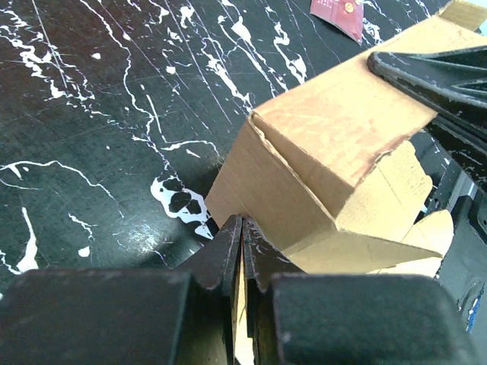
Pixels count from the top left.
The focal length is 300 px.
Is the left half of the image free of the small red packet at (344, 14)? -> Yes.
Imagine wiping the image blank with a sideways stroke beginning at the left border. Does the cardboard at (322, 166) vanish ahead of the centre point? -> No.
